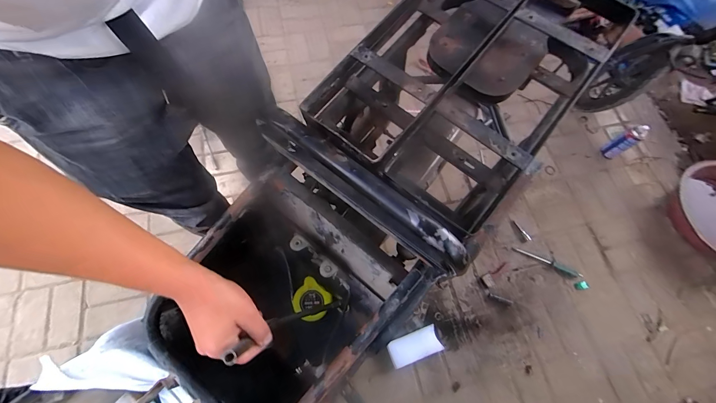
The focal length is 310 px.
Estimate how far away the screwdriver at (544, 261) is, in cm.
111.2
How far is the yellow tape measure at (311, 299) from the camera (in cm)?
59.7
